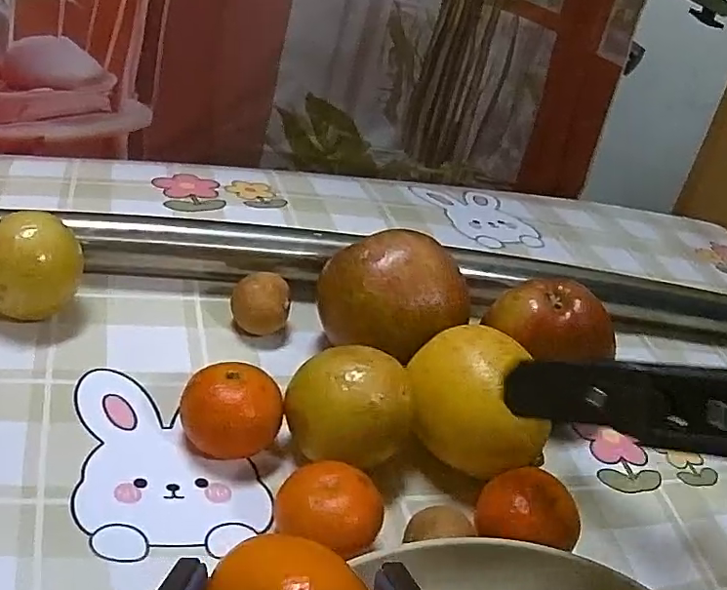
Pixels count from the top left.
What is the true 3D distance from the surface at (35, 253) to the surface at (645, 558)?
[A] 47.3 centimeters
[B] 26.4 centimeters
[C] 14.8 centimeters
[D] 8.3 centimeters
B
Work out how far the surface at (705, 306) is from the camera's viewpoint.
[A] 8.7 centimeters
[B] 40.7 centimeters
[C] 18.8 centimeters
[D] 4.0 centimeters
B
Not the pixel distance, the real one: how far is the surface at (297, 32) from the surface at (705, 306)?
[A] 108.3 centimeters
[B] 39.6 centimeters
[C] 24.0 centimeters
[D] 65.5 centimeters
B
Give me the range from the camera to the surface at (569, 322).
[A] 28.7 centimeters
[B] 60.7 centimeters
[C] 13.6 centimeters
A
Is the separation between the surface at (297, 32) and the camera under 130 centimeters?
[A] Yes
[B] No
A
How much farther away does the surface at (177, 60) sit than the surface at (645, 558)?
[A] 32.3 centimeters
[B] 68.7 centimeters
A
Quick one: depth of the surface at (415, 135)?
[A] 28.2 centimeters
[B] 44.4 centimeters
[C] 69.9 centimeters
C
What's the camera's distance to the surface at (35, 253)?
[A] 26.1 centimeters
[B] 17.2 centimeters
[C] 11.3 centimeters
A
